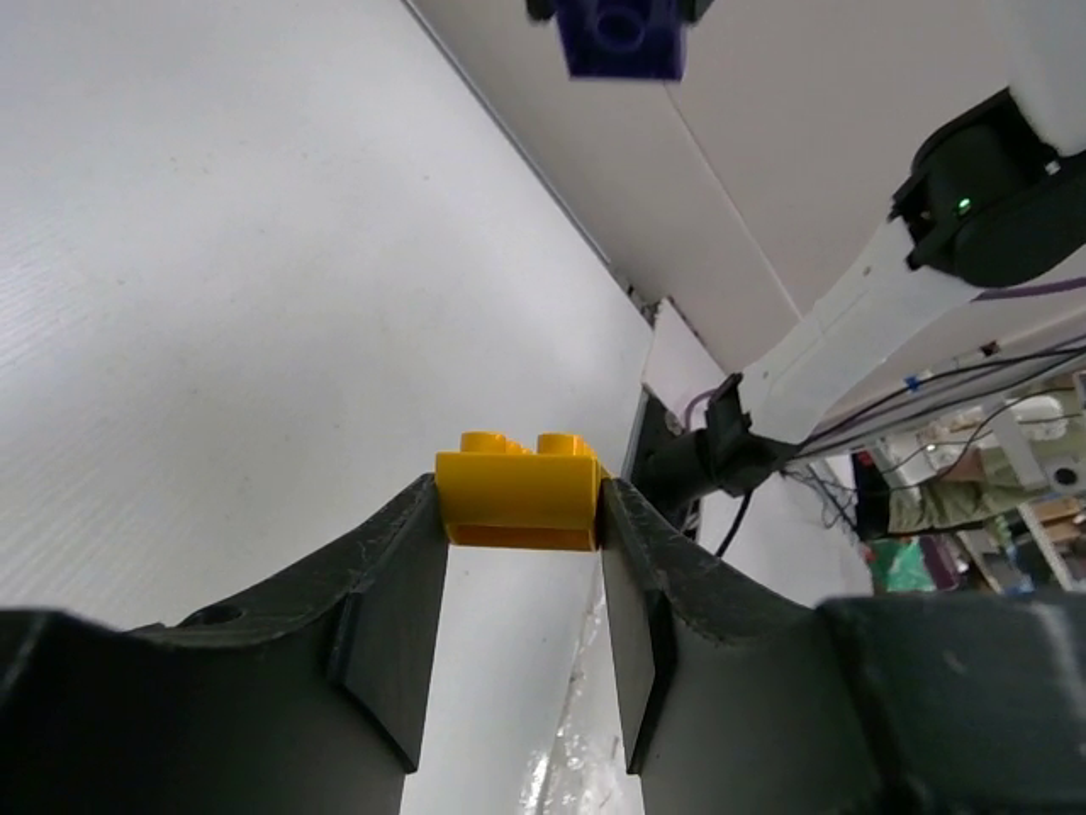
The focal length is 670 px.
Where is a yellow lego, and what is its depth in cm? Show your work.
Pixel: (511, 496)
Opposite edges: (438, 487), (597, 493)
Apparent size = sqrt((597 - 438)**2 + (493 - 487)**2) = 159 px
Physical size ~ 3.1 cm
Depth = focal length * physical size / apparent size = 670 * 3.1 / 159 = 13.1 cm
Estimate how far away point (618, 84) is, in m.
0.715
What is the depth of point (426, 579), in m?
0.119
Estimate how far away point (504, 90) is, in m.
0.744
